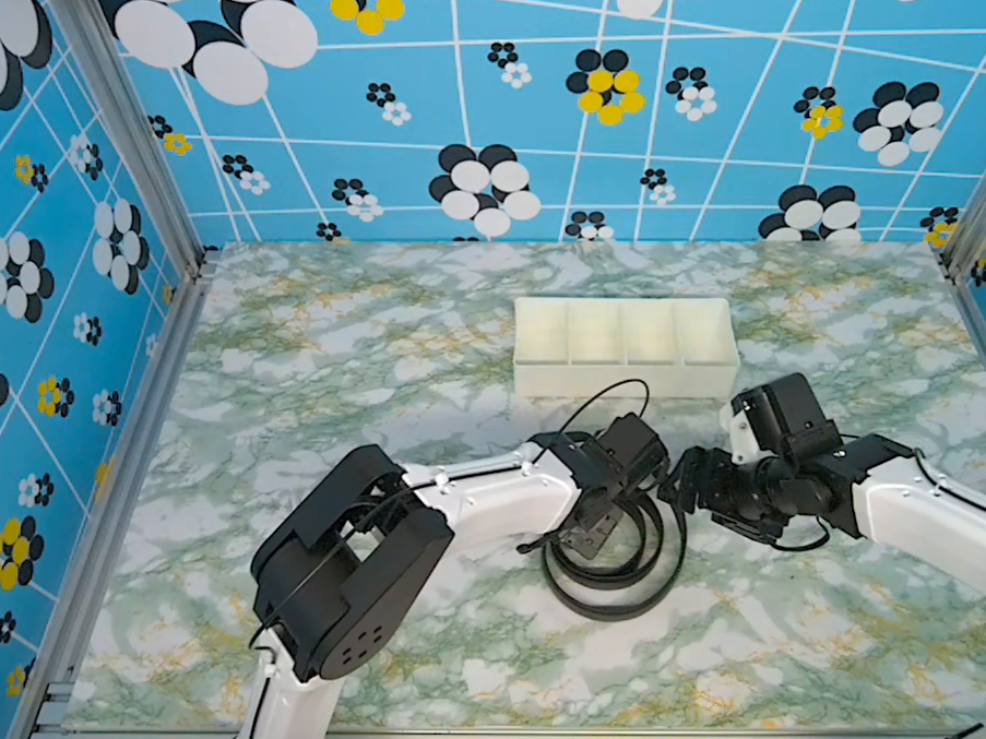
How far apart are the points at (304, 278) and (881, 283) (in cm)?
86.5
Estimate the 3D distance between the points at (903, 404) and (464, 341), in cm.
59.4
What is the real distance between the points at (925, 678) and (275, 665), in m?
0.67
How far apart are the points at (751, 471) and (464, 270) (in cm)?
58.2
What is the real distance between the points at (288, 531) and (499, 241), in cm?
77.6
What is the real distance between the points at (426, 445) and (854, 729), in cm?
56.8
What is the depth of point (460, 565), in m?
0.92
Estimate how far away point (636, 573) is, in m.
0.89
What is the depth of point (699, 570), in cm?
92.0
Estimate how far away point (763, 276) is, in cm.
121.0
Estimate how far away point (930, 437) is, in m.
1.03
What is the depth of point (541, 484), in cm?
64.0
